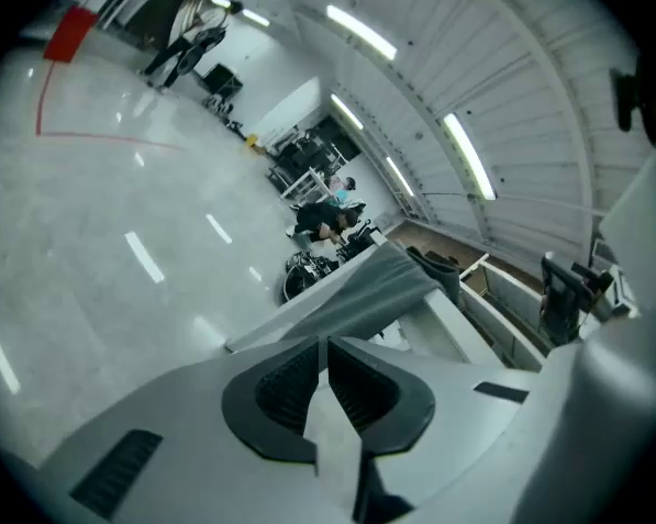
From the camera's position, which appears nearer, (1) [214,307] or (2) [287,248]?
(1) [214,307]

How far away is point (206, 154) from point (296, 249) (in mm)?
1574

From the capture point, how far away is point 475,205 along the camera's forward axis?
235.3 cm

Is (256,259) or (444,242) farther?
(444,242)

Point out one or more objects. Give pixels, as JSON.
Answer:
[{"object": "garment", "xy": [380, 288]}]

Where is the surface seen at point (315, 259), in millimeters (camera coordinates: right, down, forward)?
(-153, -28, 2098)

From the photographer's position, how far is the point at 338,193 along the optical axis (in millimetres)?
3018

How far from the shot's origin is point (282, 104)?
2.97 metres

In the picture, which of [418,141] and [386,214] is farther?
[386,214]

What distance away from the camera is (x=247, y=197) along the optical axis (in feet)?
5.65

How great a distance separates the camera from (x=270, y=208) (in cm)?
215.0

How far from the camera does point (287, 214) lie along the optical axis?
2569 mm

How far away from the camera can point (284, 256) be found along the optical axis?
166.2cm

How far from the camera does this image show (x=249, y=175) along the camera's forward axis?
2.20 meters

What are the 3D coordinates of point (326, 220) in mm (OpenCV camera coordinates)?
(-12, -509, 1981)

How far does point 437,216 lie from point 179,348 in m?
5.59

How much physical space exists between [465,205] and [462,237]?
0.70m

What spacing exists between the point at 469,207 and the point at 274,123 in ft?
15.88
